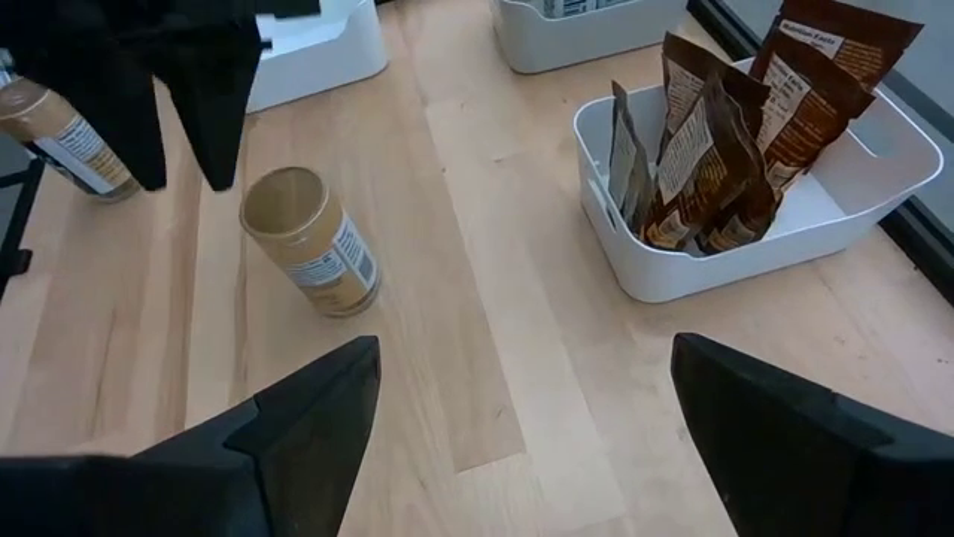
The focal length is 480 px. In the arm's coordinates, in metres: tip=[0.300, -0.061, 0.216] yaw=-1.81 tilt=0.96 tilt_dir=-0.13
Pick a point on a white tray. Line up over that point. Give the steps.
White tray: pixel (859, 184)
Where the gripper would land: (556, 501)
Offset right in the picture ≈ 0.232 m
Offset up in the picture ≈ 0.193 m
Picture right, in the arm's axes = (cos(yaw), sin(yaw)) = (cos(-1.81), sin(-1.81)) = (-0.237, -0.972)
Picture up, in the arm's axes = (-sin(yaw), cos(yaw)) = (0.972, -0.237)
Move = offset right × picture right + offset up × picture up = 0.232 × (-0.237, -0.972) + 0.193 × (0.972, -0.237) = (0.133, -0.271) m
Goal = tip + move = (0.300, -0.061) + (0.133, -0.271) = (0.433, -0.332) m
Distance to move = √(0.133² + (-0.271)²) = 0.302 m
Lined up before the move (within 0.02 m)? 0.302 ≥ 0.02, so no
